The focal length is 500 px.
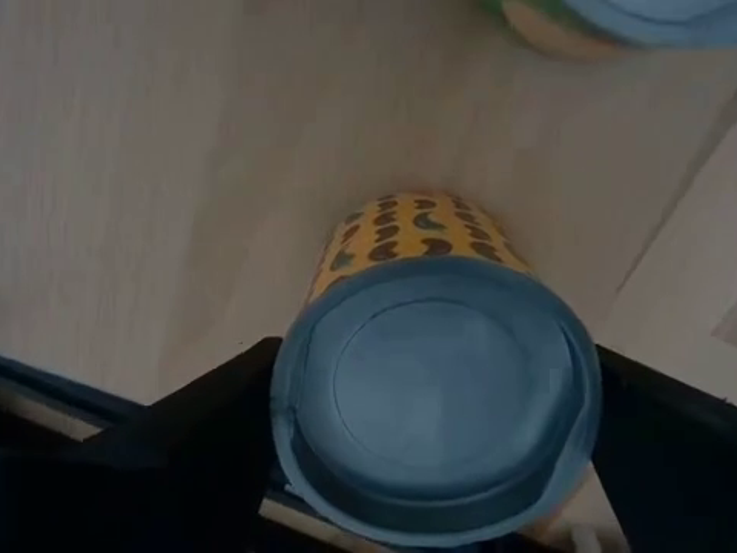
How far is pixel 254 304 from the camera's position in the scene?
15.9 cm

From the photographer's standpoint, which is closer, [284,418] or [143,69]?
[284,418]

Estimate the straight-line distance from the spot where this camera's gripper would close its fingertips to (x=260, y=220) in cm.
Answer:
7.3

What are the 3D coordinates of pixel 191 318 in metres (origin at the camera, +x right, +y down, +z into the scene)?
(-0.057, 0.014, 0.164)

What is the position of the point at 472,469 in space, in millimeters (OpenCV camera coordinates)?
(22, 40, 102)

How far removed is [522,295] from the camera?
3.50 inches

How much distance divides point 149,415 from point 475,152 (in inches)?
4.06

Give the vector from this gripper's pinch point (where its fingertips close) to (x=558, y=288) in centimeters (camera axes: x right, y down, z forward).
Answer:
(4.1, -1.7, 3.8)

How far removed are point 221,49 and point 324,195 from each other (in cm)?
4.7

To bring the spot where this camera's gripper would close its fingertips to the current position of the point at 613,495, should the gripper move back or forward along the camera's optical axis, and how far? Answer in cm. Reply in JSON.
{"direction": "back", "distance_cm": 2.3}

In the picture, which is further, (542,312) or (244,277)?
(244,277)

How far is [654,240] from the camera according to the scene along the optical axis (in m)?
0.18

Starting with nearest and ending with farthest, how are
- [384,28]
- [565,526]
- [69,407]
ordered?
1. [384,28]
2. [69,407]
3. [565,526]

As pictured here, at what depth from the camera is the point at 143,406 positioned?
183 millimetres

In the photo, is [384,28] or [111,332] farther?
[111,332]

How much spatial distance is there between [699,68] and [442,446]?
0.11 meters

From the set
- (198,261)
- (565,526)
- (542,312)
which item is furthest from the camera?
(565,526)

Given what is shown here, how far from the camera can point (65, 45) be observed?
138mm

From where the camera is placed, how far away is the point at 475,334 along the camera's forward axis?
0.314 feet

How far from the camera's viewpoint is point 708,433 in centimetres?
6.4

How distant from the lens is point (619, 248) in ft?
0.46

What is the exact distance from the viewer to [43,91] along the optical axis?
14.3 cm

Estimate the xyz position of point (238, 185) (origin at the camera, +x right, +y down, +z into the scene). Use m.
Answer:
(-0.037, -0.026, 0.146)

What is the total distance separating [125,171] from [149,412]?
0.10m

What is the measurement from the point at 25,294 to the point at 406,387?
0.458 ft

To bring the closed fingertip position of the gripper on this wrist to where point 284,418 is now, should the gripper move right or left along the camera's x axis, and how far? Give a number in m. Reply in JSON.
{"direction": "left", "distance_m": 0.031}

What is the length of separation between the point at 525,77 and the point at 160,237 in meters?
0.12
